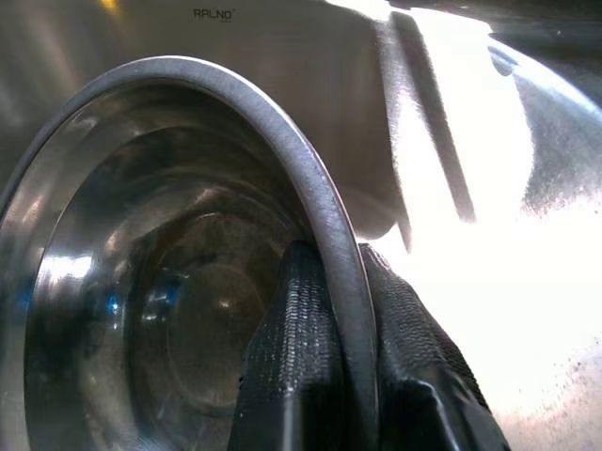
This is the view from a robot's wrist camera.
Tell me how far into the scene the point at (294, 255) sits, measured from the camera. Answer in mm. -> 81 millimetres
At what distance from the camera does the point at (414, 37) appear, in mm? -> 264 millimetres
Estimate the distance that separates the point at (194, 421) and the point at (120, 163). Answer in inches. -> 3.7 inches
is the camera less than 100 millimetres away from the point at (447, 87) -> no
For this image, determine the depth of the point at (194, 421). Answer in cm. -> 13.5 centimetres
